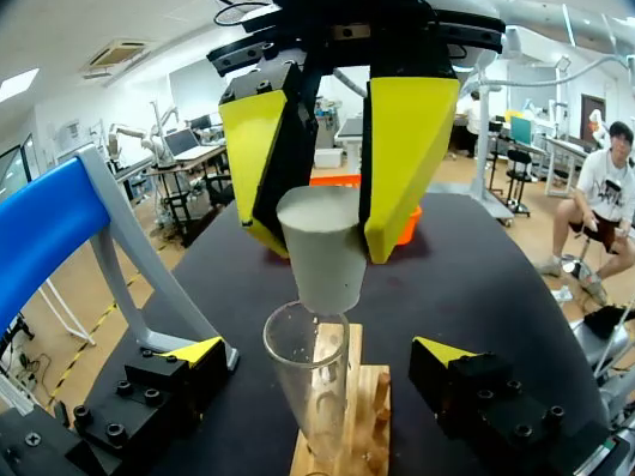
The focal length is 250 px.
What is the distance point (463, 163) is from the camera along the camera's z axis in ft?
11.47

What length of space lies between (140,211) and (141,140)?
5.223 feet

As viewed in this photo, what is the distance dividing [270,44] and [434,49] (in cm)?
7.3

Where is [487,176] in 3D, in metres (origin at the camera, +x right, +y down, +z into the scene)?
(2.353, -0.875, 2.904)

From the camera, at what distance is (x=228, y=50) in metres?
0.10

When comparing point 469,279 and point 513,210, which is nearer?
point 469,279

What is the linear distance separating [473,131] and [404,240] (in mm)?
4086

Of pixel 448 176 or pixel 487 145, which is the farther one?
pixel 448 176

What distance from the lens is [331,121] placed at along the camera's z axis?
11.587ft

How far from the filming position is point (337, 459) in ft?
0.50

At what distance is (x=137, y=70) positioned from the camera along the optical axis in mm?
3006

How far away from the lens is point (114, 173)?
3.44 metres

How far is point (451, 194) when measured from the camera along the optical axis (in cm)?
61.8

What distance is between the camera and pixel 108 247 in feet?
0.65

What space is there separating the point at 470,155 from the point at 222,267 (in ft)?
15.85

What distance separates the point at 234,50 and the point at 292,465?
0.942 feet

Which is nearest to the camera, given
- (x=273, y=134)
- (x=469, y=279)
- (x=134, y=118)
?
(x=273, y=134)

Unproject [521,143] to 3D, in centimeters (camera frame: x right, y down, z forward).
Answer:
(189.7, -90.8, 167.9)

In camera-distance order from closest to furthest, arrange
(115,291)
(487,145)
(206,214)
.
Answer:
(115,291) < (487,145) < (206,214)

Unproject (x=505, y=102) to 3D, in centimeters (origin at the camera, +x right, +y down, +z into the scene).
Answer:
(377.6, -279.4, 355.2)

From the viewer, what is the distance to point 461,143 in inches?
156.91

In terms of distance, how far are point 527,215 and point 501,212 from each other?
1.824 feet

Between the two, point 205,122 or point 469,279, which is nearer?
point 469,279
